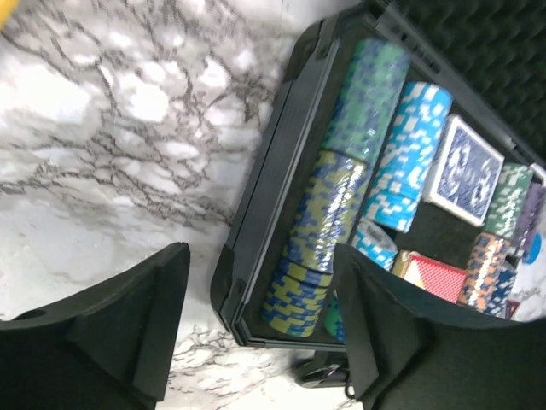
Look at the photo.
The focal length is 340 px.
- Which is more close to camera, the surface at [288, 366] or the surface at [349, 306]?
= surface at [349, 306]
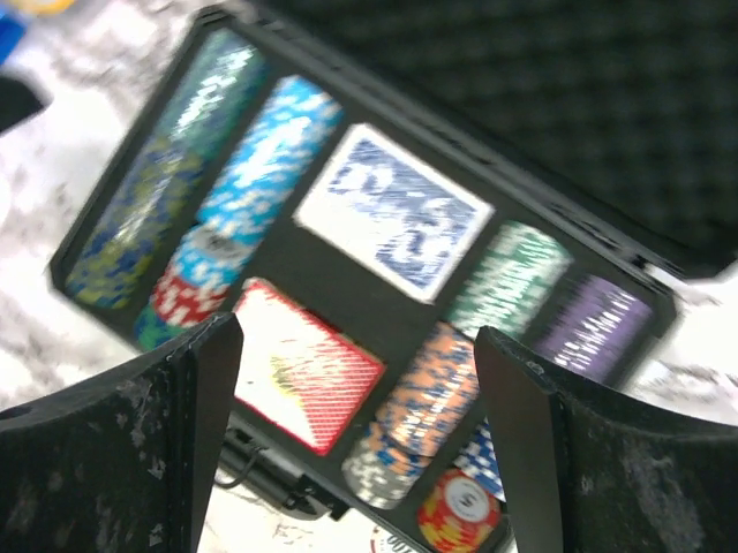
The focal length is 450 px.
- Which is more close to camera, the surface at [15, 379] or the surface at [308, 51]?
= surface at [308, 51]
